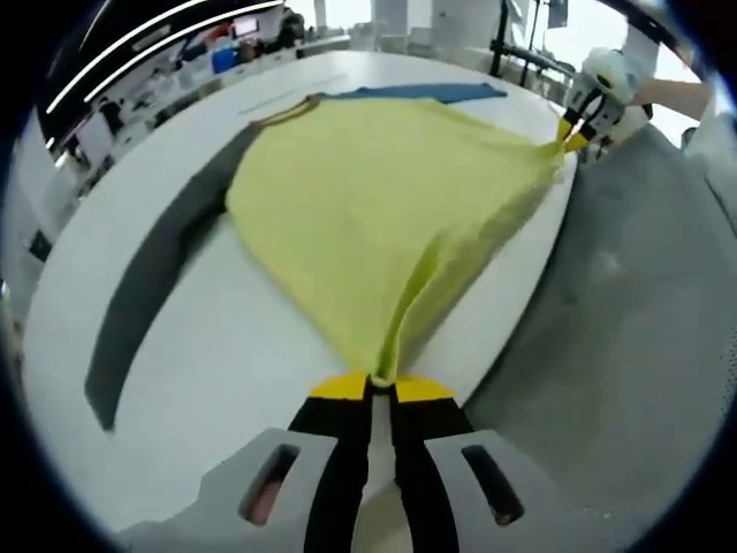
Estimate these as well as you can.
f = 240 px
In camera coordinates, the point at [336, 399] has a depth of 8 centimeters.
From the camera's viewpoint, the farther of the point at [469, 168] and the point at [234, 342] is the point at [469, 168].
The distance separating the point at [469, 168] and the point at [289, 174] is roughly 18 centimeters.
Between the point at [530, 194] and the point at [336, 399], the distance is 24 centimeters.
